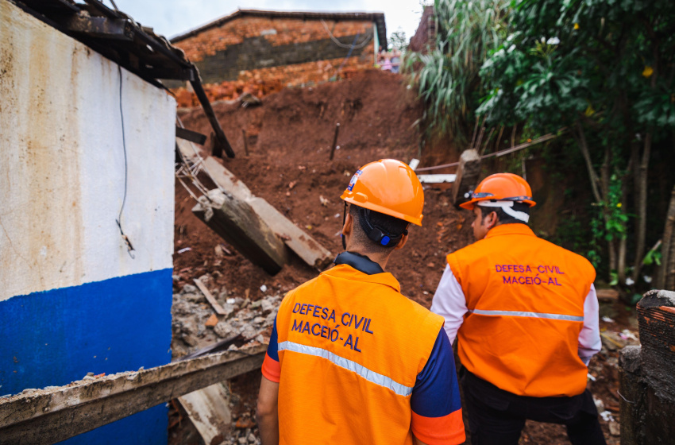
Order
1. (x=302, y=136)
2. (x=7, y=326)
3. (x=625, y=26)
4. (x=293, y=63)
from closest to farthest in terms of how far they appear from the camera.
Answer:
(x=7, y=326) < (x=625, y=26) < (x=302, y=136) < (x=293, y=63)

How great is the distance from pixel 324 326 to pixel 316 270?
10.1ft

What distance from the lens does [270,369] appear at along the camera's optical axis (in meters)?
1.33

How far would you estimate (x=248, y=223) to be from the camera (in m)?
3.57

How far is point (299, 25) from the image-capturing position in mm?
11930

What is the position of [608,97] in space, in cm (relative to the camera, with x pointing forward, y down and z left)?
(413, -162, -351)

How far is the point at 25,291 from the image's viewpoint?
6.28ft

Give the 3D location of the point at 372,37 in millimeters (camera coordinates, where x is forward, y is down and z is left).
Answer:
(10938, -6333, -1185)

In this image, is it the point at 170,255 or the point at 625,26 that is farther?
the point at 625,26

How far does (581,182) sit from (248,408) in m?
6.01

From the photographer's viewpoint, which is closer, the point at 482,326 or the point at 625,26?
the point at 482,326

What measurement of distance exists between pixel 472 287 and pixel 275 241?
2.70 meters

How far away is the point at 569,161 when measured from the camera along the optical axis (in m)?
5.45

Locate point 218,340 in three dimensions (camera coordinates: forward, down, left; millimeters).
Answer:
(3572, 1321, 1330)

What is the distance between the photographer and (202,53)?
44.4ft

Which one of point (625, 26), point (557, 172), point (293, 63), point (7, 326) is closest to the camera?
point (7, 326)

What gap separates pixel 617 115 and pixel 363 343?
4959mm

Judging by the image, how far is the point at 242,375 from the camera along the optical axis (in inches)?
130

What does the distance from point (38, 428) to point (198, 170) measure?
494cm

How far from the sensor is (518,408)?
1880mm

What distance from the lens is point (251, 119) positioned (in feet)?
31.6

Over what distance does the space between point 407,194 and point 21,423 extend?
5.99 feet

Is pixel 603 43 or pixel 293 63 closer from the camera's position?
pixel 603 43
